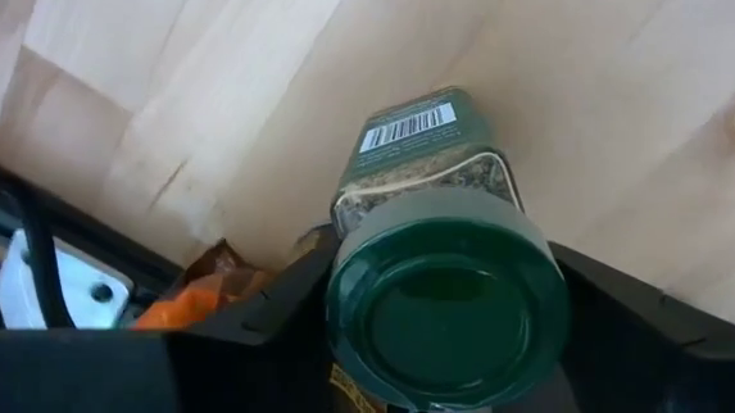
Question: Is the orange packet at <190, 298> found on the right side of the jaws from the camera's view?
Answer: no

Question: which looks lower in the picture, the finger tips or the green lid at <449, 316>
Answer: the green lid at <449, 316>

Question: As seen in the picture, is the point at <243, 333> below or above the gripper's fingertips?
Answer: below

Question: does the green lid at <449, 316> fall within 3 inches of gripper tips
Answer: yes

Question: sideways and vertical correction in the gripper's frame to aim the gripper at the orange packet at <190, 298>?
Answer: left by 88 millimetres and down by 39 millimetres

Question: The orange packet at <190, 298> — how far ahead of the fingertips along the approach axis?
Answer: 38 millimetres

